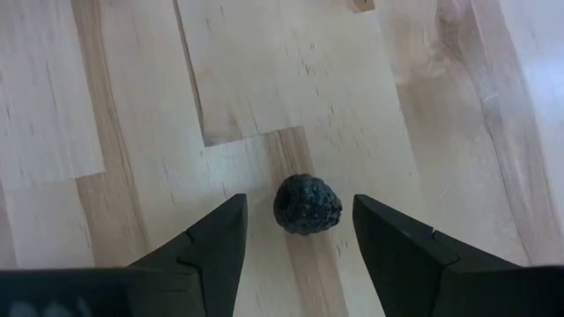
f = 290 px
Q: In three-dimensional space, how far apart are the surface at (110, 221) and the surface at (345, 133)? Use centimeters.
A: around 10.7 cm
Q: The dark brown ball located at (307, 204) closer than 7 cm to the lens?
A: no
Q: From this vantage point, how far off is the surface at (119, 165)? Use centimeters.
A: around 12.2 cm
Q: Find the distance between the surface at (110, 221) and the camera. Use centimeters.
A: around 12.0 cm
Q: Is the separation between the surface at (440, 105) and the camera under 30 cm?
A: yes
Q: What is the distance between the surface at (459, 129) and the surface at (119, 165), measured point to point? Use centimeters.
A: around 15.0 cm
